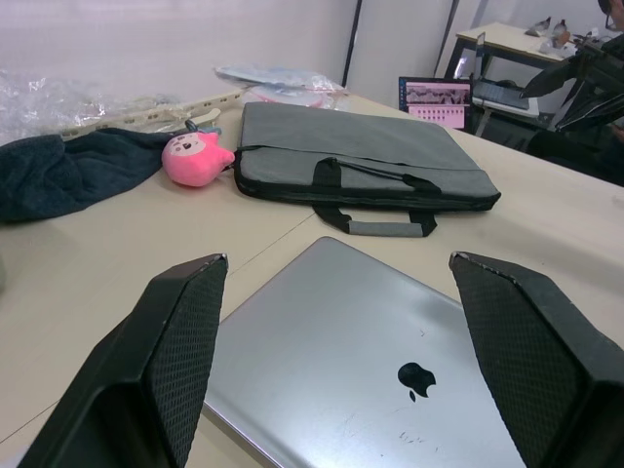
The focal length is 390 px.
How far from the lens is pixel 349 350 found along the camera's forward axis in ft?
1.04

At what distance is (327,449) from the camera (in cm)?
25.5

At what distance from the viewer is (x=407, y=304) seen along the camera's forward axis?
0.36m

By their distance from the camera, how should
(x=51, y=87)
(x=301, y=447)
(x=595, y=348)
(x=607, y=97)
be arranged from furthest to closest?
(x=51, y=87)
(x=607, y=97)
(x=301, y=447)
(x=595, y=348)

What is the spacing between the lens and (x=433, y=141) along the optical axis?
638mm

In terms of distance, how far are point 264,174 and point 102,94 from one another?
26.0 centimetres

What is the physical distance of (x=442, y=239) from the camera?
478 mm

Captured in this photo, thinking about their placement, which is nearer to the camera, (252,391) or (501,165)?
(252,391)

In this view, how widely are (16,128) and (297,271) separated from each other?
1.294 feet

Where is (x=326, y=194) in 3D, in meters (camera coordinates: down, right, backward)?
(-0.049, 0.020, -0.497)

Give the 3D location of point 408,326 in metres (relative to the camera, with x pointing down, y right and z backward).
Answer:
(0.084, 0.088, -0.344)

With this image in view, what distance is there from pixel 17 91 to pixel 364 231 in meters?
0.49

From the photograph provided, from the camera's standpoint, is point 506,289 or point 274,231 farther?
point 274,231

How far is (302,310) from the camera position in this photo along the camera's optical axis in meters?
0.35

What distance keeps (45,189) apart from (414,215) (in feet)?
1.43

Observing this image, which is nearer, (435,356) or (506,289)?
(506,289)

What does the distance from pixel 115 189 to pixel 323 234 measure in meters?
0.26

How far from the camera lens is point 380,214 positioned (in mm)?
500

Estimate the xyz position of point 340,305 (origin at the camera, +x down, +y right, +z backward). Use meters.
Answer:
(0.068, 0.028, -0.359)

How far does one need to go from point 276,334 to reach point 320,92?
0.59 m

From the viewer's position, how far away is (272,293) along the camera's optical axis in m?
0.37

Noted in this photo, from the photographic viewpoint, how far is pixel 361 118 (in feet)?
2.23

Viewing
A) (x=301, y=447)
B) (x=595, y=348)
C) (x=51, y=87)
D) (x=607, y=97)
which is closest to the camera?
(x=595, y=348)
